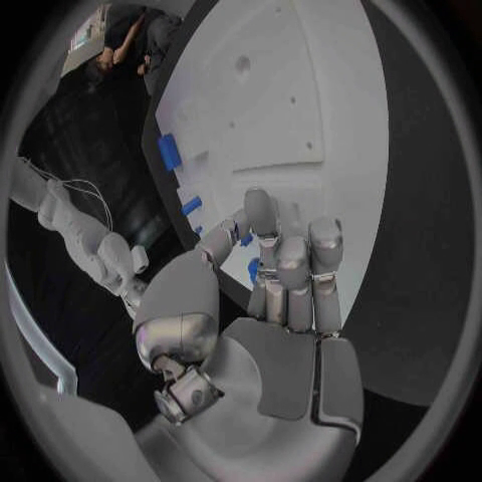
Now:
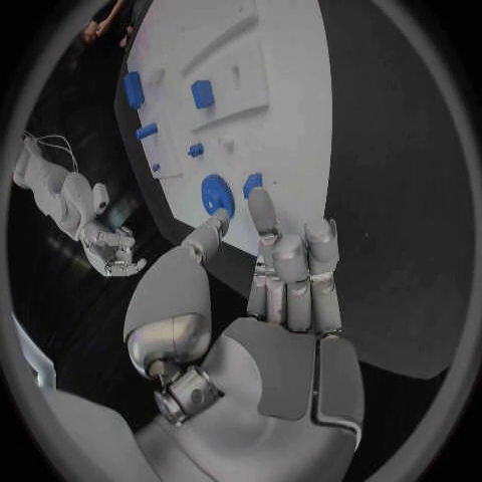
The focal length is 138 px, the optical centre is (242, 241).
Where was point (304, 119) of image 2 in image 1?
[350, 252]
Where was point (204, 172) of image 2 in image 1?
[251, 254]
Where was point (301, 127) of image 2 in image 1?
[347, 256]
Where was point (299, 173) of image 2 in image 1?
[339, 283]
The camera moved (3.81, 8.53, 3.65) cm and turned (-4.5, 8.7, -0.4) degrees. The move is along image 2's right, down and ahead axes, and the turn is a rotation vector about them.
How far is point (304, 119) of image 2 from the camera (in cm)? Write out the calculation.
Same point in image 1: (350, 252)
Lens distortion: too large to triangulate
Estimated depth ≈ 9.6 cm
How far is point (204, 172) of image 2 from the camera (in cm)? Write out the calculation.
Same point in image 1: (251, 254)
Lens distortion: too large to triangulate
Estimated depth ≈ 20.0 cm
